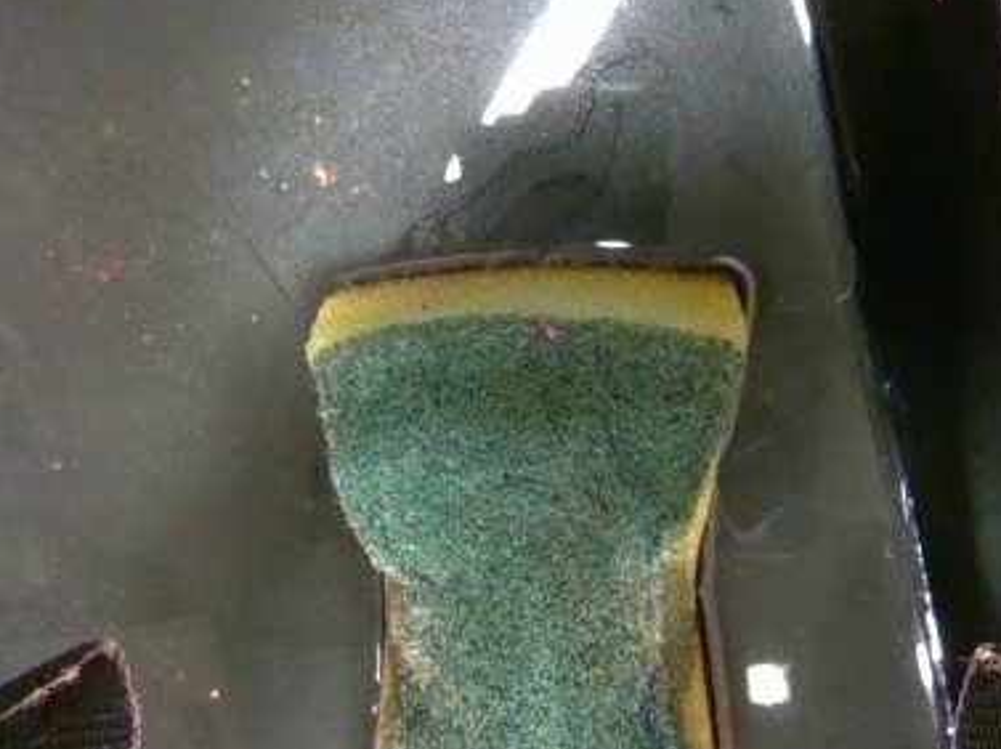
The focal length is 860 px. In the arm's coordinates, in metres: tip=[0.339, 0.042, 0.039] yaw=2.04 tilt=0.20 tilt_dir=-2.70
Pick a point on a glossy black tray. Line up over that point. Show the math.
Glossy black tray: at (46, 216)
Where the gripper would land: (540, 631)
Gap right in the image ~ -0.074 m
Gap up in the image ~ 0.049 m
Image right, in the arm's axes = (cos(yaw), sin(yaw)) = (cos(2.04), sin(2.04)) = (-0.452, 0.892)
Image up, in the arm's axes = (-sin(yaw), cos(yaw)) = (-0.892, -0.452)
Move = gap right * image right + gap up * image up = -0.074 * (-0.452, 0.892) + 0.049 * (-0.892, -0.452) = (-0.010, -0.088) m
New position = tip + move = (0.339, 0.042) + (-0.010, -0.088) = (0.329, -0.046) m
Distance to move = sqrt((-0.010)**2 + (-0.088)**2) = 0.089 m
Lined up already (within 0.02 m)? 0.089 >= 0.02, so no
